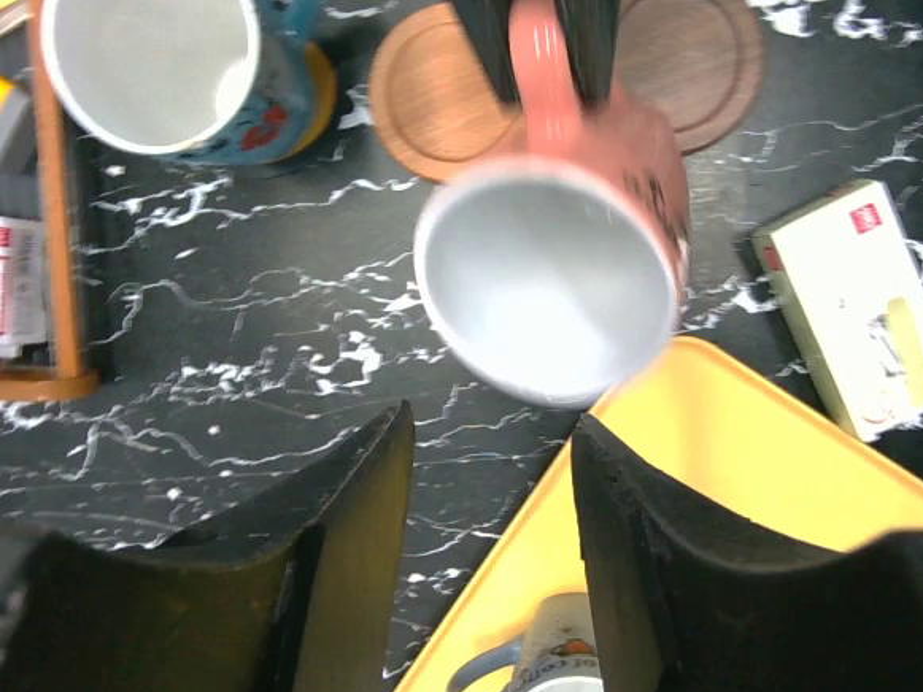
Would the centre of the photo get closer to the blue cup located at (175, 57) if the blue cup were nudged slightly rightward?
Answer:
Yes.
Which is nearer the left edge of the frame, the blue cup or the salmon-pink mug?
Answer:
The blue cup.
Which has less clearance from the photo's top edge, the blue cup or the salmon-pink mug?
Answer:
The blue cup.
If the salmon-pink mug were perfectly sharp in this shot, would any blur on the blue cup come from it being in front of the focus or behind the focus?
Answer:
Behind the focus.
Which wording, farther from or closer to, turns 'the salmon-pink mug is ___ the lens than the blue cup' into a correct statement?
Answer:
Closer to.
